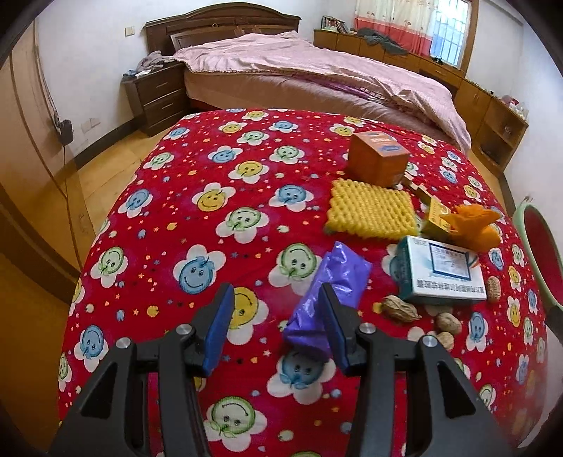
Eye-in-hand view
When the spot at <306, 128> and the spot at <136, 141> are compared by camera distance, the farther is the spot at <136, 141>.
When the spot at <228, 123> and the spot at <419, 84> are compared by camera distance, the farther is the spot at <419, 84>.
When the spot at <148, 321> and the spot at <314, 139> are compared by camera distance, the farther is the spot at <314, 139>.
